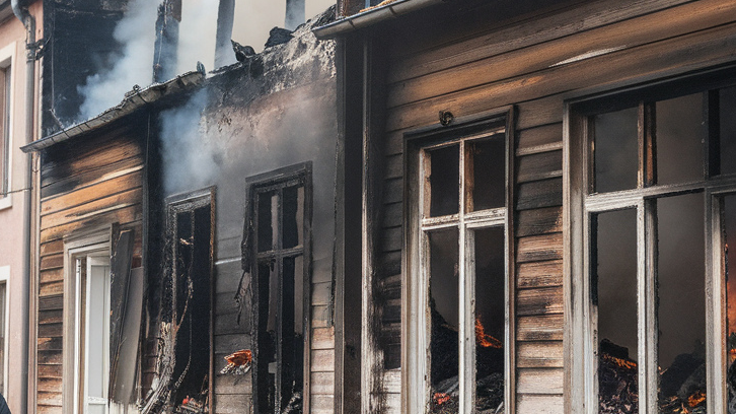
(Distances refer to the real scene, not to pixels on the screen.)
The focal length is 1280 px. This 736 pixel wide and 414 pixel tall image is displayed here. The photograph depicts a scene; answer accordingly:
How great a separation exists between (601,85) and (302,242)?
10.7 feet

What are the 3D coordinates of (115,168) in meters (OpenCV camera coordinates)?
(-2.67, -0.40, 13.49)

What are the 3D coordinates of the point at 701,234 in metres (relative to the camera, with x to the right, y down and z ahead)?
(1.80, 0.15, 7.01)

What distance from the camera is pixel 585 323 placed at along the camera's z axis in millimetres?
7343

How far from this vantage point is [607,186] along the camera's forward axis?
736 centimetres

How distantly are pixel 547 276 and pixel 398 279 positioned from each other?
4.93 feet

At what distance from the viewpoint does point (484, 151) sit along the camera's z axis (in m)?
8.47

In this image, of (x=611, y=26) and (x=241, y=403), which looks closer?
(x=611, y=26)

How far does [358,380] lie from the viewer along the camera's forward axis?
9.02 meters

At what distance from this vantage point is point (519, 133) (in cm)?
784

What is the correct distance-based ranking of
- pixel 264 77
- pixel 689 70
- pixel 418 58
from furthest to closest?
pixel 264 77 > pixel 418 58 > pixel 689 70

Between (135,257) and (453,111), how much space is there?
218 inches

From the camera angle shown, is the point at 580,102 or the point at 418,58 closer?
the point at 580,102

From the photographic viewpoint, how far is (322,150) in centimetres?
961

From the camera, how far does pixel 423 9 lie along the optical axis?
8439 mm

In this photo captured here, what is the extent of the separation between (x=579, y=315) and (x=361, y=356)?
6.96 ft

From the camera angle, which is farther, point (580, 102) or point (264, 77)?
point (264, 77)

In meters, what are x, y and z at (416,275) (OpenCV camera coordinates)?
(0.32, 0.46, 8.68)

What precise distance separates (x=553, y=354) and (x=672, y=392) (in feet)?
2.56

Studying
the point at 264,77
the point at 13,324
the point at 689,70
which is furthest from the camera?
the point at 13,324

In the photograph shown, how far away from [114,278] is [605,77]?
7155mm

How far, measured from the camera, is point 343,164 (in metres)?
9.01

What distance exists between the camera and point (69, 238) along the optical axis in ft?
49.3
